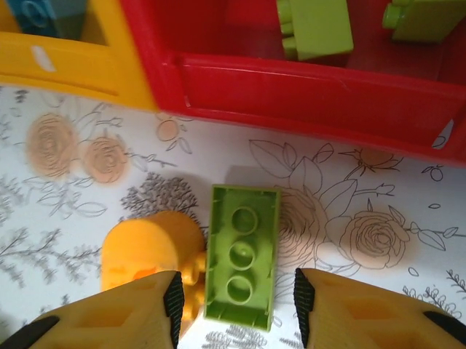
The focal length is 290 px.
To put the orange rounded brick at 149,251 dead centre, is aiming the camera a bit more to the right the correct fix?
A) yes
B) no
B) no
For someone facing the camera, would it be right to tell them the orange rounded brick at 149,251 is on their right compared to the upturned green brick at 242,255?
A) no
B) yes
B) yes
